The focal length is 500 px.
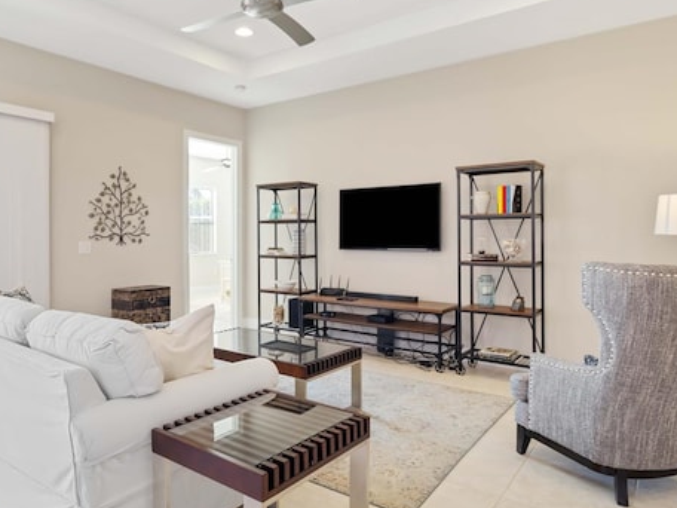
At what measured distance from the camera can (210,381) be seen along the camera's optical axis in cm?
205

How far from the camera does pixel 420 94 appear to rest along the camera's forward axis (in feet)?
17.2

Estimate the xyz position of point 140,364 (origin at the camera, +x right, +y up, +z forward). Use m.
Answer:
(-0.73, -0.41, 1.77)

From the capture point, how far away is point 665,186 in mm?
4172

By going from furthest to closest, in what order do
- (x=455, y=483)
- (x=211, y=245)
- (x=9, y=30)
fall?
1. (x=211, y=245)
2. (x=9, y=30)
3. (x=455, y=483)

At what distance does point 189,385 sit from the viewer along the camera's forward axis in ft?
6.44

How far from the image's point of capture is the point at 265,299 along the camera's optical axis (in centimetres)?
653

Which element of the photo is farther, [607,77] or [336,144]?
[336,144]

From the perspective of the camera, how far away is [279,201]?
641 cm

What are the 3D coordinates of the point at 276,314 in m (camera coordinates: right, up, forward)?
(-0.68, -0.65, 5.32)

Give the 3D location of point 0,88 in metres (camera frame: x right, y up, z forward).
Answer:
(-2.92, 1.43, 4.00)

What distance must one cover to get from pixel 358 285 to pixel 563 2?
10.7 ft

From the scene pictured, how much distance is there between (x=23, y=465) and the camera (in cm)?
185

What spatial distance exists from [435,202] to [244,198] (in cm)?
271

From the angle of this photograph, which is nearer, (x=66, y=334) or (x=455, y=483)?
(x=66, y=334)

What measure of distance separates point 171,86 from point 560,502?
5.23 metres

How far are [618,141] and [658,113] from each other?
0.33m

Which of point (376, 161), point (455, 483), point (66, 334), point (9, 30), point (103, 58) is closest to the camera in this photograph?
point (66, 334)

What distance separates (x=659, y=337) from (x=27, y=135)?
4.75 metres

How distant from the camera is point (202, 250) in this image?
32.2 ft

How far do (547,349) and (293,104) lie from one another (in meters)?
3.95

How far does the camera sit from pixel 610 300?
233 cm

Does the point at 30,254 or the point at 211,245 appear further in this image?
the point at 211,245
